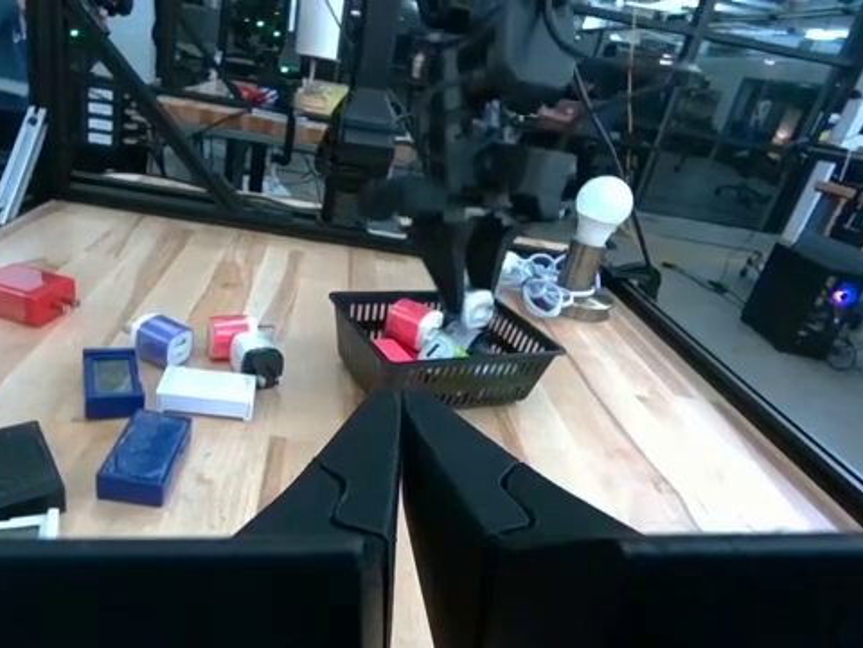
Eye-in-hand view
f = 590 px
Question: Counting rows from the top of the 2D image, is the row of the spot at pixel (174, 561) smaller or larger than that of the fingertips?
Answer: larger

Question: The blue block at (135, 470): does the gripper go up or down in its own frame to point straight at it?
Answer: down

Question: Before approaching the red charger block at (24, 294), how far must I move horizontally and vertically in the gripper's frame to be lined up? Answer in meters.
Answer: left by 0.261 meters; down by 0.076 meters

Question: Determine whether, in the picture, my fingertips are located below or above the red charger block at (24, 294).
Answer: below

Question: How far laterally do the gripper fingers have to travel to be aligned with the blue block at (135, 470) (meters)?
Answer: left by 0.126 meters

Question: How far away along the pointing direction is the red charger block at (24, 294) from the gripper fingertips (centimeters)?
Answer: ~32.2 centimeters

